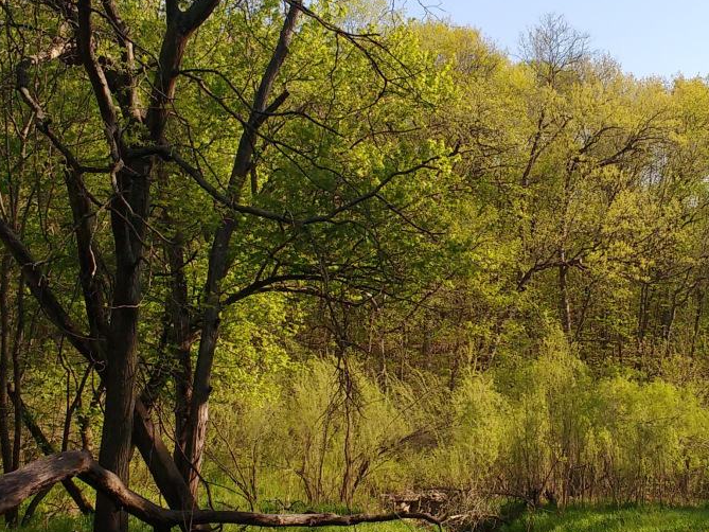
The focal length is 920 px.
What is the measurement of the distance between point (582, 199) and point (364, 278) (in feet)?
61.2

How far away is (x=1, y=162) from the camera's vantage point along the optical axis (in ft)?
29.2

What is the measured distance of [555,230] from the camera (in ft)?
86.1

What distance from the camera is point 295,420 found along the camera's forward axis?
18975 mm

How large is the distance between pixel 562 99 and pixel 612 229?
15.6 feet

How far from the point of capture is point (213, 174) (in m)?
6.80

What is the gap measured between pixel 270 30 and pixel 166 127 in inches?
156

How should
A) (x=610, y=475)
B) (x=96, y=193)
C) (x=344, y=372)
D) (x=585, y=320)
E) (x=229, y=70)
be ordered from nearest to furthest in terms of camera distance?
(x=344, y=372)
(x=96, y=193)
(x=229, y=70)
(x=610, y=475)
(x=585, y=320)

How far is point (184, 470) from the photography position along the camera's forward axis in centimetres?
867

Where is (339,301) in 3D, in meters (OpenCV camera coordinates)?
(-0.08, 0.26, 6.91)

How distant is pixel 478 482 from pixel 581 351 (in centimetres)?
892

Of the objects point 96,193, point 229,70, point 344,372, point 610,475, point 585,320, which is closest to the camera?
point 344,372

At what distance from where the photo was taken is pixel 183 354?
33.5ft

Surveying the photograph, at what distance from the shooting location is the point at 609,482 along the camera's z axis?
18.2 meters

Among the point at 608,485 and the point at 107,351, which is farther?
the point at 608,485

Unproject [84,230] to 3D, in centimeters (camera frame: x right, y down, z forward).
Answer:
(-188, -25, 722)

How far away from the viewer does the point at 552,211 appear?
26.9 meters

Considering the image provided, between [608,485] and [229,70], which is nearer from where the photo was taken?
[229,70]

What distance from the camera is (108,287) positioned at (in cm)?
957

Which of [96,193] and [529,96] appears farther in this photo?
[529,96]

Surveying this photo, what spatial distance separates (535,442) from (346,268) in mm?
10353

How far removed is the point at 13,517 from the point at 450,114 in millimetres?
16799

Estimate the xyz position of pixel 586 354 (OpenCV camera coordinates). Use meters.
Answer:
(6.76, 2.59, 26.11)
